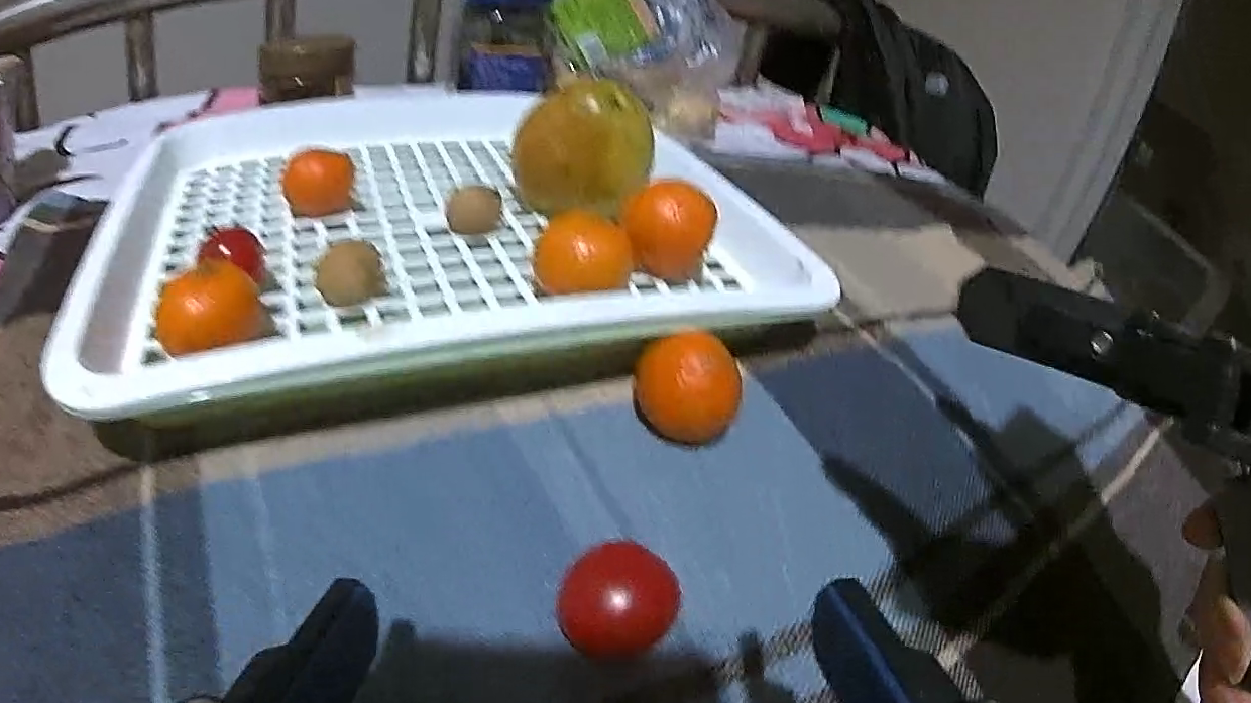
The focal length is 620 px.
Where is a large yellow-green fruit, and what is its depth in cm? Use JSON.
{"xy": [582, 145], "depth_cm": 26.5}
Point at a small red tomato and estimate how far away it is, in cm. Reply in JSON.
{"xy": [233, 248], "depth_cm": 19.8}
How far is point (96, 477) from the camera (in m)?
0.16
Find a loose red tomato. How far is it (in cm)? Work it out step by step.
Location: (617, 598)
Opposite edges: (584, 653), (650, 550)
Size in pixels = √((650 - 584)² + (653 - 550)²) = 122 px
Physical size ≈ 3.1 cm
Distance from the camera = focal length × physical size / size in pixels = 620 × 3.1 / 122 = 15.8 cm
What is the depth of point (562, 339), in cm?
19.7
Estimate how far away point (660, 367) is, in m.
0.21
